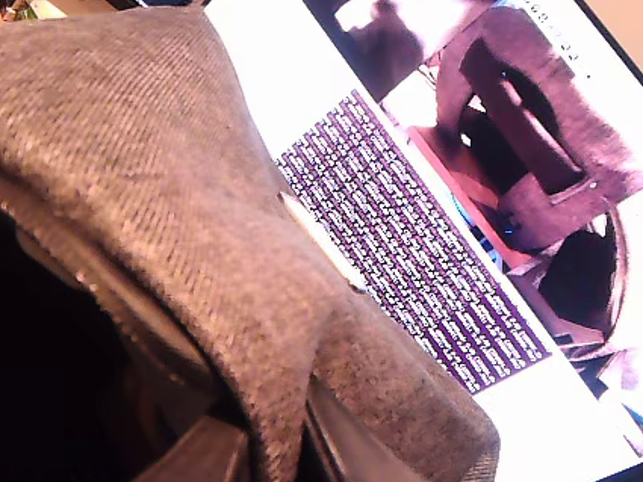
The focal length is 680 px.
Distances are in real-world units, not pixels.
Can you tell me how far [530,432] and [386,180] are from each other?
247 millimetres

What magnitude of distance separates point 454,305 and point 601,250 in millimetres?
124

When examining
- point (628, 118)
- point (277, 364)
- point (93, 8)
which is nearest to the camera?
point (277, 364)

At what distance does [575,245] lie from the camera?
1.812 feet

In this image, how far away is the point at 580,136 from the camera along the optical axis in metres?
0.536

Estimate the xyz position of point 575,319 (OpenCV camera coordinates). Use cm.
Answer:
(20.1, 6.3, 56.3)

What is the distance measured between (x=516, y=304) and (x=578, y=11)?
0.229m

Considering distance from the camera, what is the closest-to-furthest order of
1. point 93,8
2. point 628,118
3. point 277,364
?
1. point 277,364
2. point 628,118
3. point 93,8

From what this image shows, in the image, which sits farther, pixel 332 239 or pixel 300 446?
pixel 332 239

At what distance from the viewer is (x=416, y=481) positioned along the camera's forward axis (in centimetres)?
8.9

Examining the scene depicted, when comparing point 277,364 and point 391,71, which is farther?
point 391,71

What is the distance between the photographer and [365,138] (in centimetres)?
60.6

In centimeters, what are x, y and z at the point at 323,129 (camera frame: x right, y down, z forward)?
(0.1, -10.1, 62.1)

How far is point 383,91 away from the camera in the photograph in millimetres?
590

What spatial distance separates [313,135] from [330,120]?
2.2 cm

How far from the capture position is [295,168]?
0.640 meters

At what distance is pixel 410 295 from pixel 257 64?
25.5 centimetres

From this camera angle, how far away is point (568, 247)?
1.820 feet

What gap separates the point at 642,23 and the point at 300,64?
0.269 m

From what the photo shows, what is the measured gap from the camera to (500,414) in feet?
1.980

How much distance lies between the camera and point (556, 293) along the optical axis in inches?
22.24

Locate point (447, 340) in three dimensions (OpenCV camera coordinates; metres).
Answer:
(0.110, 0.088, 0.610)
